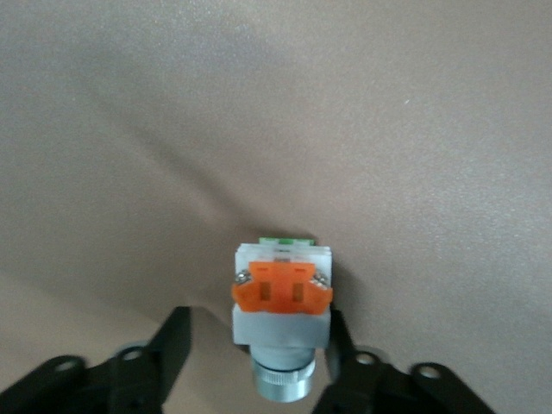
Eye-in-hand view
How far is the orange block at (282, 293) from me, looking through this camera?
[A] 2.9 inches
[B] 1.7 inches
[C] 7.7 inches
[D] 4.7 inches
D
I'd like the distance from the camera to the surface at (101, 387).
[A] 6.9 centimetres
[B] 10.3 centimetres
B
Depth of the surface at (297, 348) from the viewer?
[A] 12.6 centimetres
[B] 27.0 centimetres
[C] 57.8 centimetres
A
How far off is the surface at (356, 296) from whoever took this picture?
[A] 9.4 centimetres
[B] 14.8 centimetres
B
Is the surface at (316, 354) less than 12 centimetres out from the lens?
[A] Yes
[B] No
B
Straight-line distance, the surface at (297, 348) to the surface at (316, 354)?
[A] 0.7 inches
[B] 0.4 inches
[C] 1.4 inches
C
